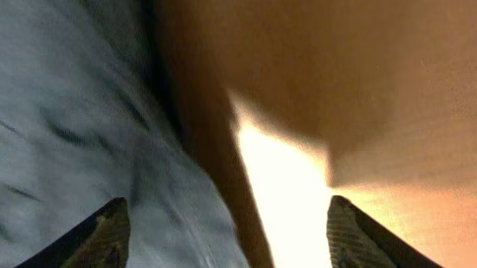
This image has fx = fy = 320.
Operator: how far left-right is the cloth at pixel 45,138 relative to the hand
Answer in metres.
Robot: 0.06 m left
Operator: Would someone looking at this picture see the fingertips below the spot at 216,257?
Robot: no
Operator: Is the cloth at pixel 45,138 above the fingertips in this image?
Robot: yes
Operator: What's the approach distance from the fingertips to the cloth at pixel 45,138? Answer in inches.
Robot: ~1 in
